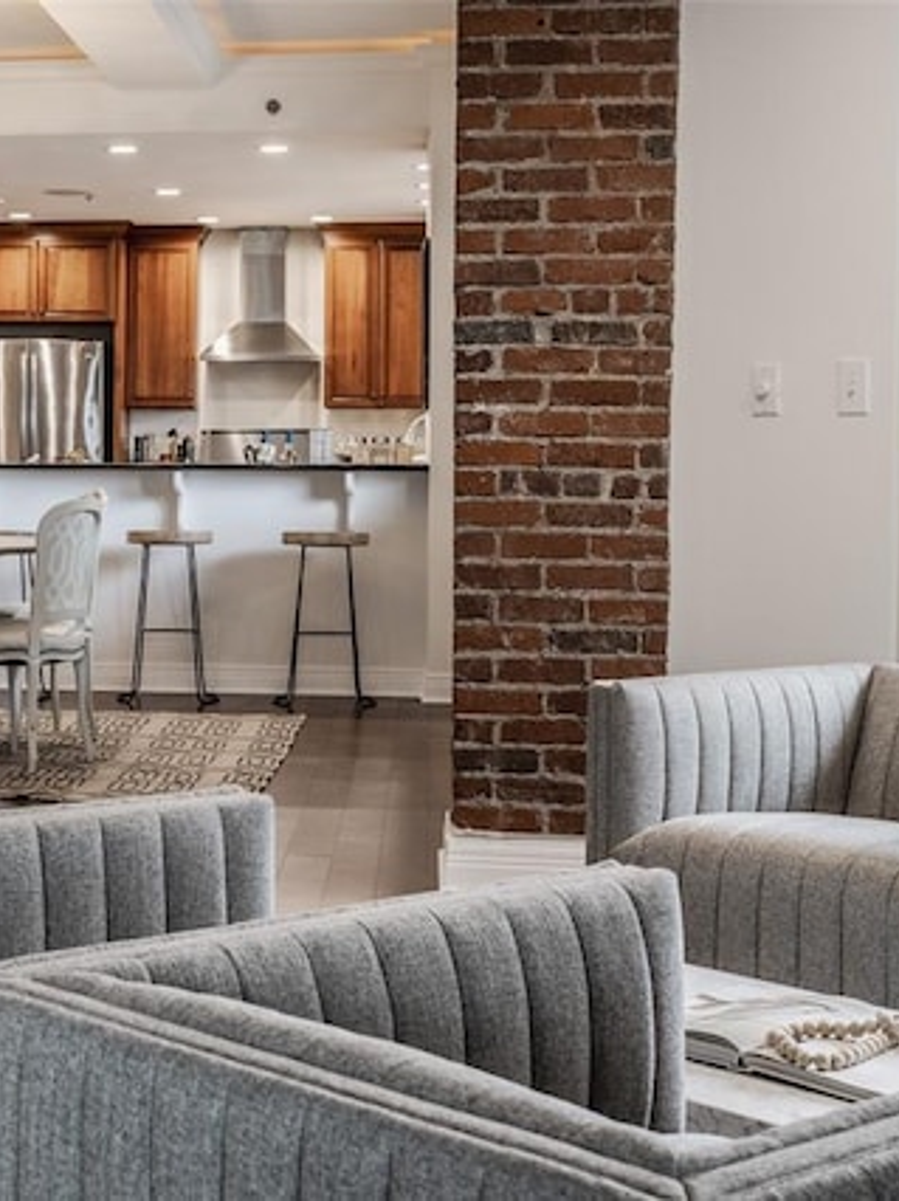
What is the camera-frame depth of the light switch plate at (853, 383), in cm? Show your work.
Opposite edges: (854, 358), (853, 417)
True span across the line of sight ≈ 13.3 cm
Span in the image = √((854 - 853)² + (417 - 358)²) = 59 px
Focal length ≈ 1990 px
Depth = focal length · true span / span in the image = 1990 · 13.3 / 59 = 448.6 cm
